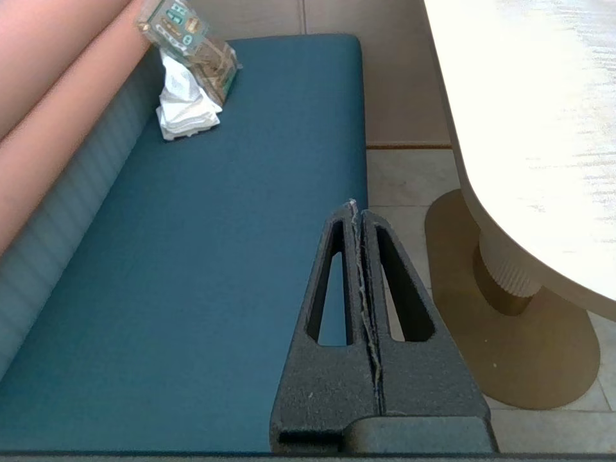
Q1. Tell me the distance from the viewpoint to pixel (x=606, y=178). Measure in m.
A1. 0.359 meters

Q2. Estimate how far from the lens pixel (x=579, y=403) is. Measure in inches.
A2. 38.5 inches

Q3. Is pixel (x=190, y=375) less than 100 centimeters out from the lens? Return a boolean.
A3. true

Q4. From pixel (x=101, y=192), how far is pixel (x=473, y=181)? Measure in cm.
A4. 78.3 centimeters

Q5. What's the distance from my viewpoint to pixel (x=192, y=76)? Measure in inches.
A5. 39.9 inches

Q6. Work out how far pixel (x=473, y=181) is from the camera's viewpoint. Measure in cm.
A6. 36.6 centimeters

